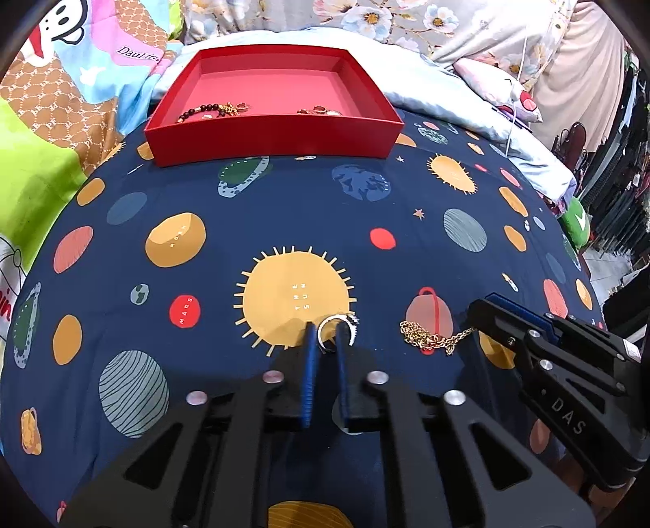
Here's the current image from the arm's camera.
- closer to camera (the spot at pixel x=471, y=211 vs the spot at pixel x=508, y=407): spot at pixel x=508, y=407
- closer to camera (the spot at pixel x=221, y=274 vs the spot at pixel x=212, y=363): spot at pixel x=212, y=363
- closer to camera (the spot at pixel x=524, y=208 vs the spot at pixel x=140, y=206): spot at pixel x=140, y=206
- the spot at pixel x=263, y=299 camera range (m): 0.135
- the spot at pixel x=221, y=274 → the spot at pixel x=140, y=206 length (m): 0.104
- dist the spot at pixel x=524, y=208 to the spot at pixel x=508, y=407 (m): 0.276
